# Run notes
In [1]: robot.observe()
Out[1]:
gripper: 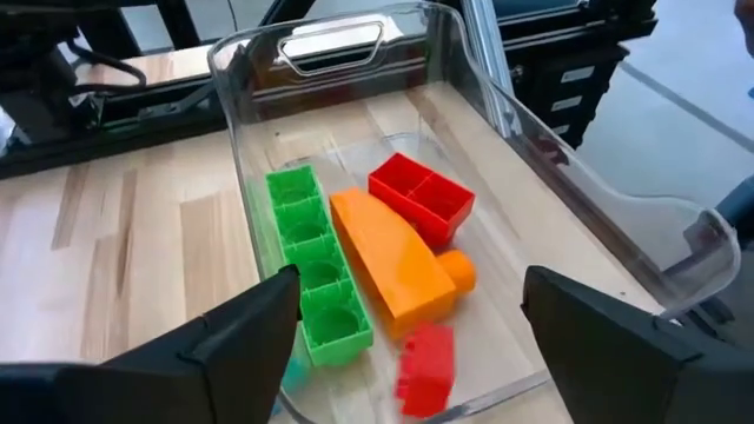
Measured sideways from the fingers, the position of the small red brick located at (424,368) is 1.0 cm right.
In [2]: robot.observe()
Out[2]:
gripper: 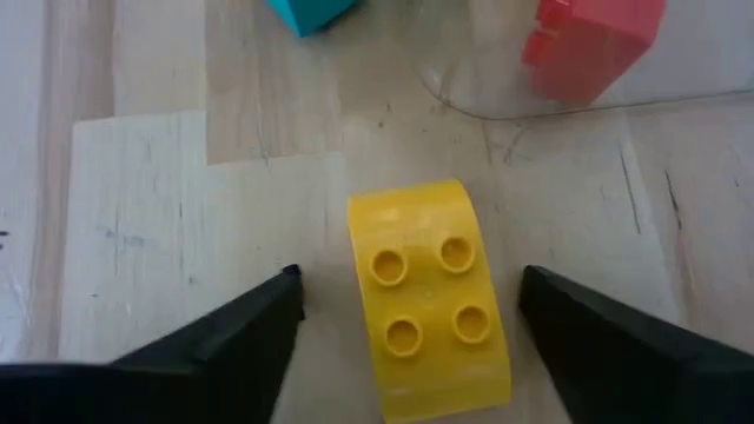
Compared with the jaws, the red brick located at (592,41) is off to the right.
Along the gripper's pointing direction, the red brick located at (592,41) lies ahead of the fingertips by 0.6 cm.
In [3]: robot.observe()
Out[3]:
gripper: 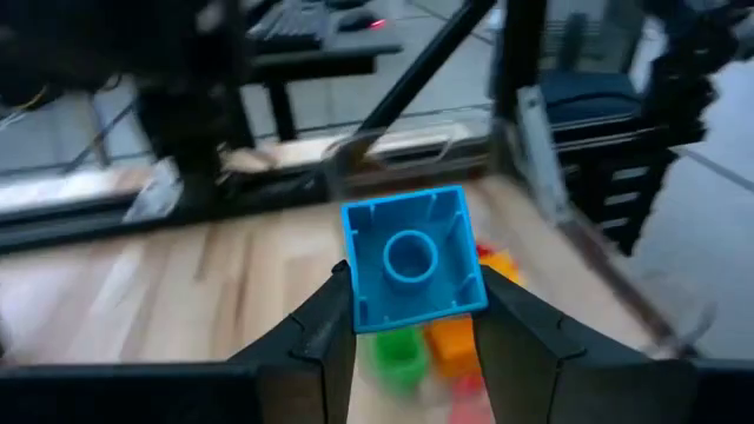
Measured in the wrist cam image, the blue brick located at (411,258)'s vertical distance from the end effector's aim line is 1.0 cm up.
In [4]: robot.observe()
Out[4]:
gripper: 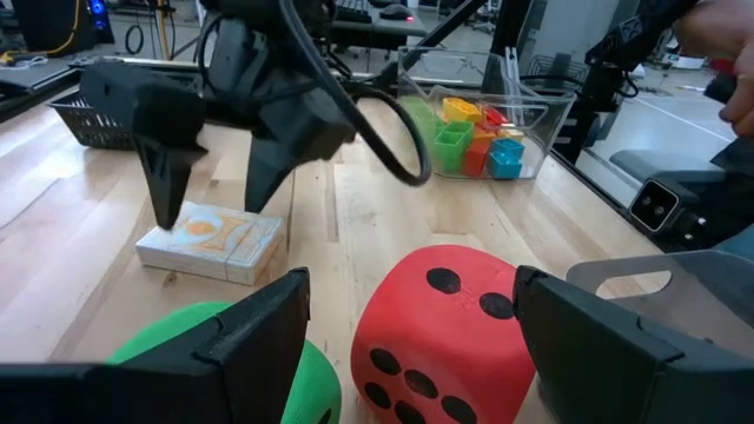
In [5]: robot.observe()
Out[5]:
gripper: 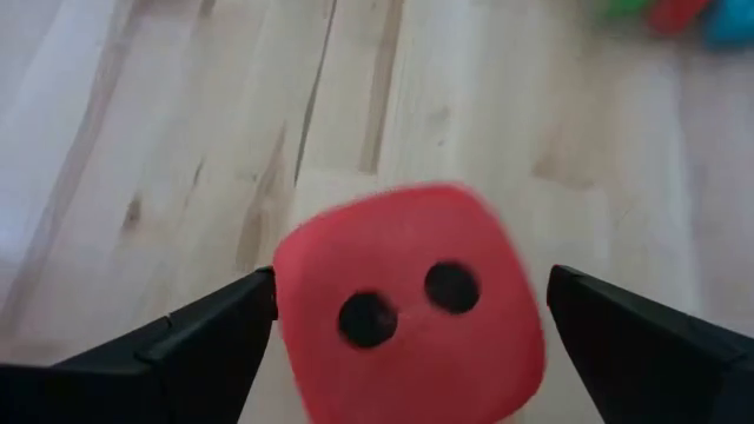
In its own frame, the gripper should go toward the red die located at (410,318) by 0.2 cm left and 0.4 cm down.
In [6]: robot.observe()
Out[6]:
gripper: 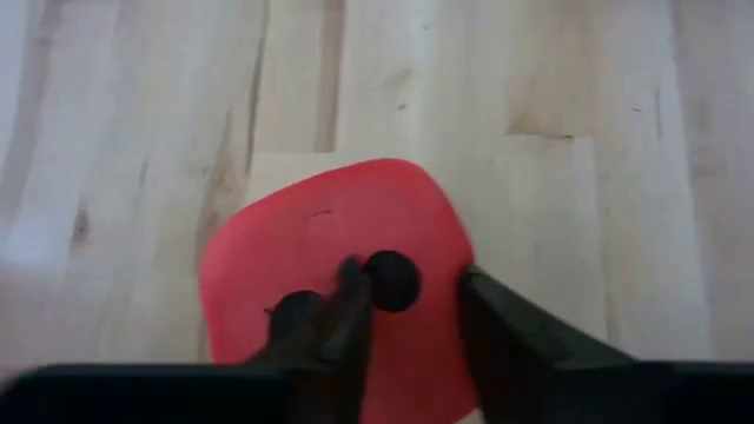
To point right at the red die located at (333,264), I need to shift 2.4 cm left and 0.5 cm up.
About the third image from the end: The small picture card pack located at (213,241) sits 23.6 cm from the gripper's fingertips.
